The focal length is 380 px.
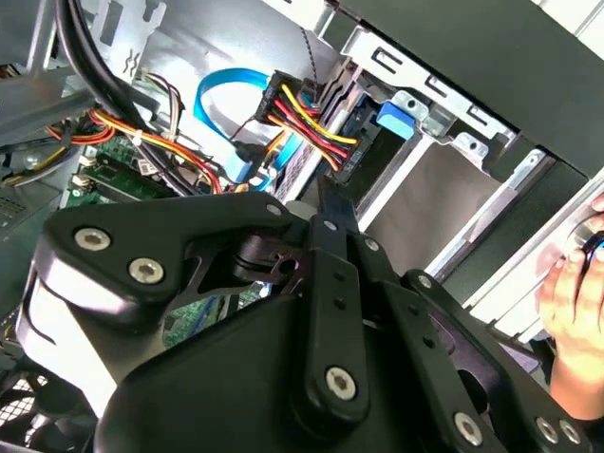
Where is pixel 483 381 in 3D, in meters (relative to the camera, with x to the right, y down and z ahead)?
(0.048, 0.040, 0.098)

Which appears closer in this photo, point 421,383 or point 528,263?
point 421,383

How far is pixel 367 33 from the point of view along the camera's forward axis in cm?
13.9

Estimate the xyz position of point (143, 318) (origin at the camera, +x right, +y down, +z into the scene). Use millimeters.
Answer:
(-29, 17, 69)

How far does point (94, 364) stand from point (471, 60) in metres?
0.151

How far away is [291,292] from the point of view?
0.100 meters

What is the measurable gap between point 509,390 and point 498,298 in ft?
1.215

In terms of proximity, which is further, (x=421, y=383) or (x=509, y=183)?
(x=509, y=183)

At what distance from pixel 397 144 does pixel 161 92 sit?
0.725 ft

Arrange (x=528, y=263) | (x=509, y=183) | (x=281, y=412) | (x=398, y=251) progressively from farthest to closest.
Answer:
1. (x=528, y=263)
2. (x=398, y=251)
3. (x=509, y=183)
4. (x=281, y=412)

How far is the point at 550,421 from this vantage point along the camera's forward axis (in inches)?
3.25

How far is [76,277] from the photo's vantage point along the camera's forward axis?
0.066 m

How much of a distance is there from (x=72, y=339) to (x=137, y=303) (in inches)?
0.63

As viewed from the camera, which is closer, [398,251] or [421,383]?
[421,383]

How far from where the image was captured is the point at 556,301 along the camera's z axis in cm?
38.2

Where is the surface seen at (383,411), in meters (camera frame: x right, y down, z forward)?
(0.016, 0.035, 0.072)

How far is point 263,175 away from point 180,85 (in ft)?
0.370

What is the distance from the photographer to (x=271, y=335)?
0.077 meters

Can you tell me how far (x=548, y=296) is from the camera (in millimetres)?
389

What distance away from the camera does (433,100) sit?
15.1cm

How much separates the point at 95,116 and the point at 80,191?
0.125 m

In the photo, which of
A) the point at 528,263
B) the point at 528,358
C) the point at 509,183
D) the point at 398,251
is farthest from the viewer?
the point at 528,358

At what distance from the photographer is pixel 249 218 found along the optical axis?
10.4 centimetres
